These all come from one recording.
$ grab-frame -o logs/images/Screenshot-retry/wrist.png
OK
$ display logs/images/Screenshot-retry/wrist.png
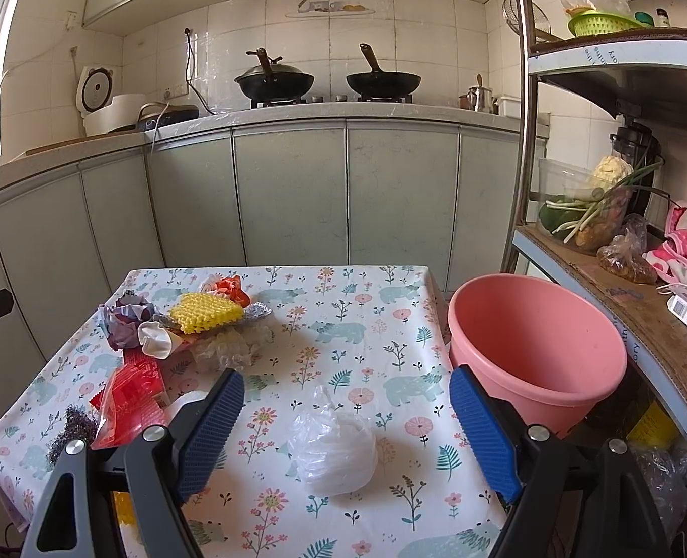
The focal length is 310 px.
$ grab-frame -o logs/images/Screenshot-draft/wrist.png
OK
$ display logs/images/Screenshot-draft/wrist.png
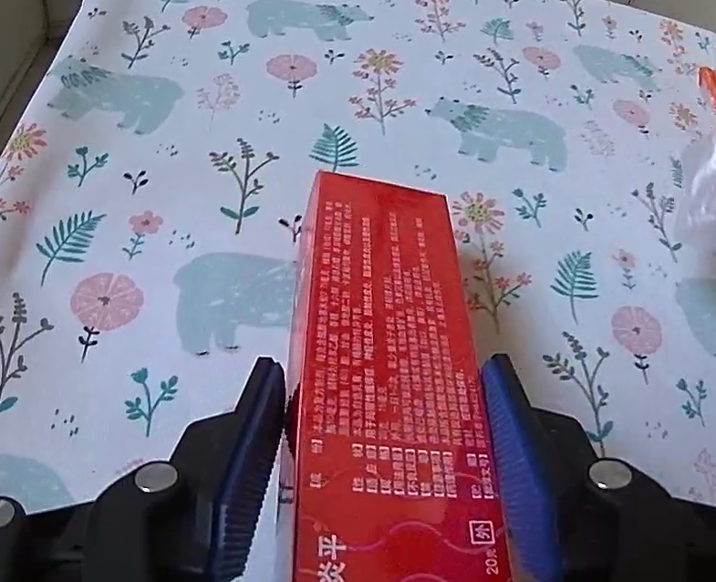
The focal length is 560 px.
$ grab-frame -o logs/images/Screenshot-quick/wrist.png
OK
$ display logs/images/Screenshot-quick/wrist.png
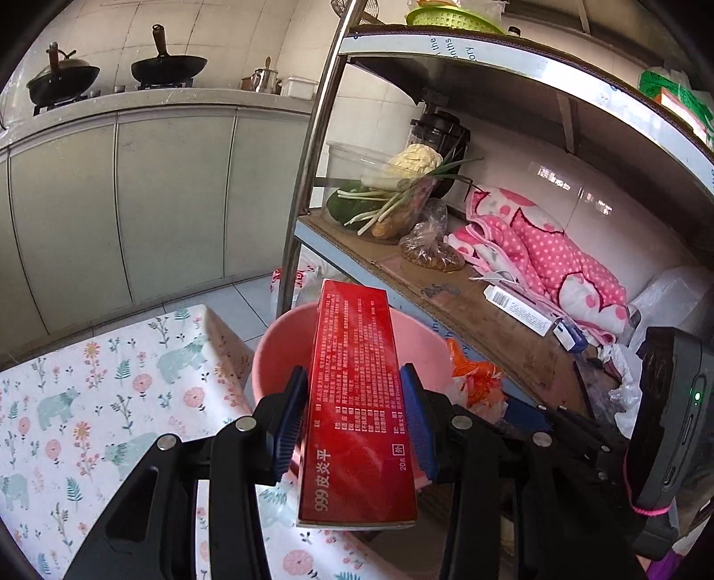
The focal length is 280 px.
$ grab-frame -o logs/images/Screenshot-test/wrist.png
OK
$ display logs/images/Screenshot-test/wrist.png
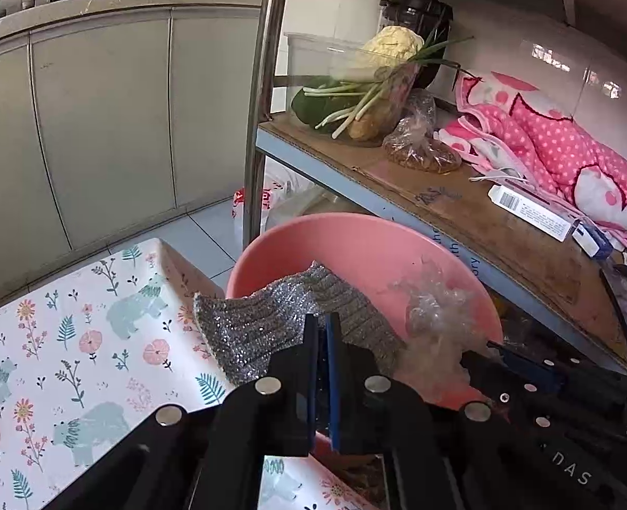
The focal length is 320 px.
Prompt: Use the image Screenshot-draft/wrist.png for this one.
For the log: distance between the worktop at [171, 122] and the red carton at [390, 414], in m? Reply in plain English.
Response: Estimated: 0.155 m.

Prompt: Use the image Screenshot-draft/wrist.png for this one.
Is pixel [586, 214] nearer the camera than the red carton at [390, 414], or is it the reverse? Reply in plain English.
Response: Looks like the red carton at [390, 414].

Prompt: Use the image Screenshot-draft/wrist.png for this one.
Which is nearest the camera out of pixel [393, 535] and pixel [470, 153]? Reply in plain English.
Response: Going with pixel [393, 535].

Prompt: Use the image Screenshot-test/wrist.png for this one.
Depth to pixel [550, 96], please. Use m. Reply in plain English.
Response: 0.451 m or so.

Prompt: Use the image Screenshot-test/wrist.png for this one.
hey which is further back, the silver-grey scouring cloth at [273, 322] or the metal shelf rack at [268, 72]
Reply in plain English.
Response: The metal shelf rack is further.

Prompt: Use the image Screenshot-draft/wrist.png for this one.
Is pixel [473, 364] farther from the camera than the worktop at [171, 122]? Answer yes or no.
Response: no

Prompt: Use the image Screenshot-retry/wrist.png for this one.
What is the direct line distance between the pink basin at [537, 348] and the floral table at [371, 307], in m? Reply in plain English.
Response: Straight line: 0.252 m.

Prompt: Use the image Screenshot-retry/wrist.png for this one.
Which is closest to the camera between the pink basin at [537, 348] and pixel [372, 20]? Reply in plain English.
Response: That's the pink basin at [537, 348].

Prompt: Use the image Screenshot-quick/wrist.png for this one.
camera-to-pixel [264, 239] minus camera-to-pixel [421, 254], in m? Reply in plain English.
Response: 0.612 m farther.

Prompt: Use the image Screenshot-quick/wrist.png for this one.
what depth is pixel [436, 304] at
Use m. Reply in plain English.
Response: 0.375 m.

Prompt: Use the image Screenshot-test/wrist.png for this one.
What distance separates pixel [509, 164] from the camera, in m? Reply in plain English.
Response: 0.431 m.

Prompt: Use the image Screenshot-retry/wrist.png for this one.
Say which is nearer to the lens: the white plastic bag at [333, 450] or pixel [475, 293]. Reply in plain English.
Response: The white plastic bag at [333, 450], I think.

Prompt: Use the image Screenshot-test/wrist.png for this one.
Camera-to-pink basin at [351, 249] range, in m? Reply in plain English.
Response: Looks like 0.328 m.

